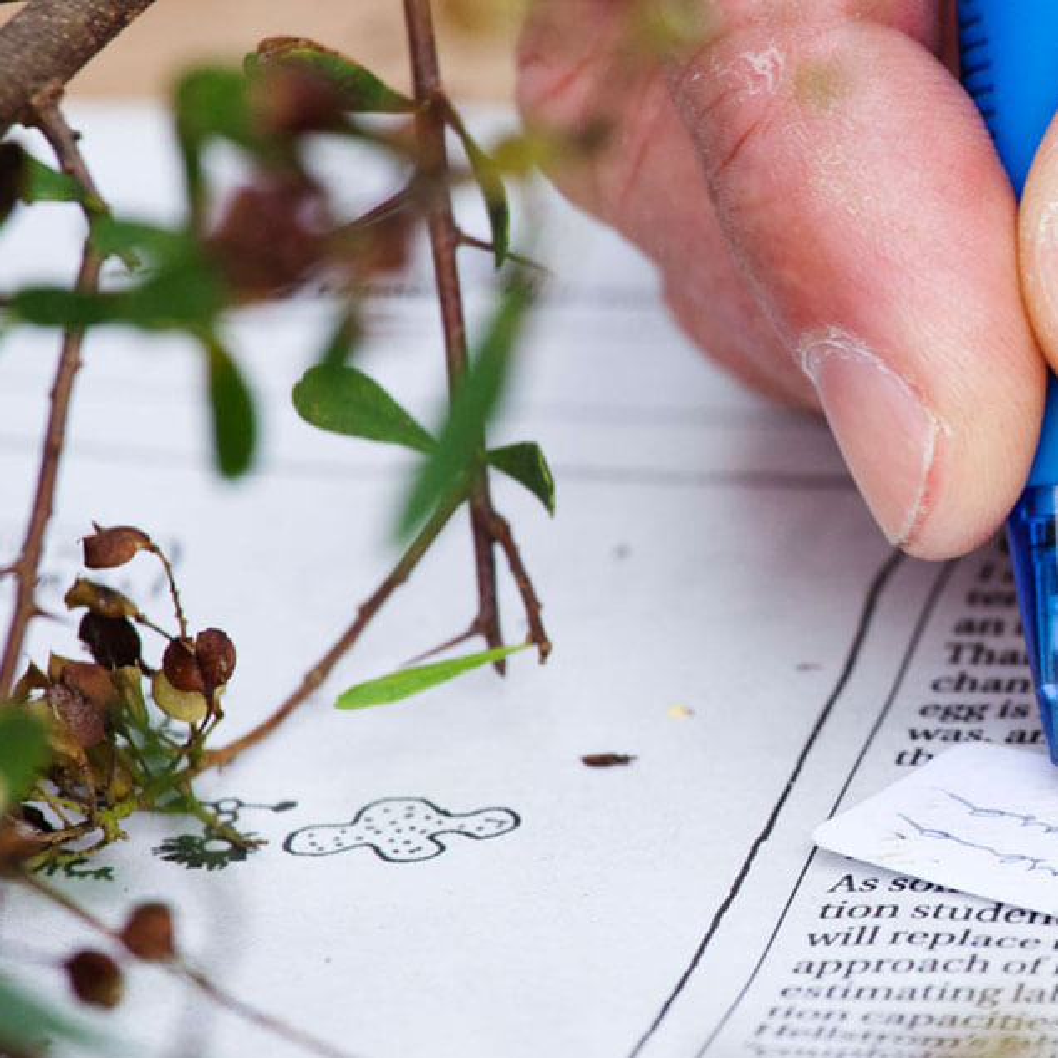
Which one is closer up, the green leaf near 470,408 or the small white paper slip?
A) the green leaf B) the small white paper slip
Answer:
A
